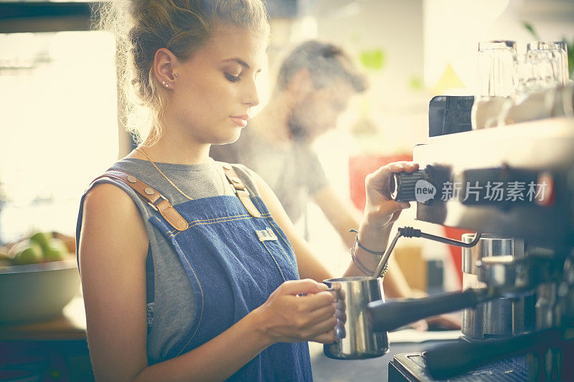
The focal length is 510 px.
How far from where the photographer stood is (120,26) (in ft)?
3.08

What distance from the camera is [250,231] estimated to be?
0.93 m

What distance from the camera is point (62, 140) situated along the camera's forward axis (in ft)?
7.58

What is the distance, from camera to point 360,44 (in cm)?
338

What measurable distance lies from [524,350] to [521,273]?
2.8 inches

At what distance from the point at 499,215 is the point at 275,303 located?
311 millimetres

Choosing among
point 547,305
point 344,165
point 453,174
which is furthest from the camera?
point 344,165

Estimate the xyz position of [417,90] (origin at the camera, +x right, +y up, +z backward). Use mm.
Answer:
(897, 688, -3463)

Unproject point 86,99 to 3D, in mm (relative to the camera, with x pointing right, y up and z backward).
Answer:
(-888, 403, -2238)

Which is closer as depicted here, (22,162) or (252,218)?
(252,218)

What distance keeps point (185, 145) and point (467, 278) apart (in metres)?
0.52

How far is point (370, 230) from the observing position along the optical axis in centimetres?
94

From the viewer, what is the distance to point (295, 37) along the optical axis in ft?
8.39

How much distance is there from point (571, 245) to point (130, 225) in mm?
582

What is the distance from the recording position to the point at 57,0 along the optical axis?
7.61 ft

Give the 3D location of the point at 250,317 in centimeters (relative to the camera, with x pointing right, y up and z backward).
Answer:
(-5, -18, -72)

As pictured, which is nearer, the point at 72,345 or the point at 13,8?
the point at 72,345

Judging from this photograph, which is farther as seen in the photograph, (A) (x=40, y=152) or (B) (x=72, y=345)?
(A) (x=40, y=152)

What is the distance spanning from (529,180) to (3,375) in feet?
3.86

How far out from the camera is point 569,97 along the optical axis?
0.49m

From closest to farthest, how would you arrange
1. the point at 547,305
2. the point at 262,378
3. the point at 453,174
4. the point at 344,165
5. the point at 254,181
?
the point at 547,305
the point at 453,174
the point at 262,378
the point at 254,181
the point at 344,165

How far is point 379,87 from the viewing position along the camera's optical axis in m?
3.48

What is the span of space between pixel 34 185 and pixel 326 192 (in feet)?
4.75
